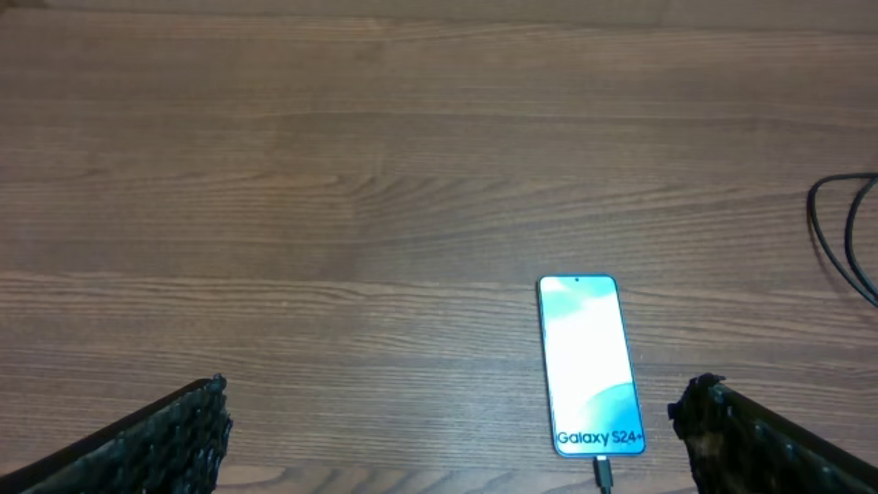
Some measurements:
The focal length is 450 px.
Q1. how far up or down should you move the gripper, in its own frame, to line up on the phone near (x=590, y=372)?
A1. Down: 7.8 inches.

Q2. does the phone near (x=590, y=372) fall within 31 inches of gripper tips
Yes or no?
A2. Yes.

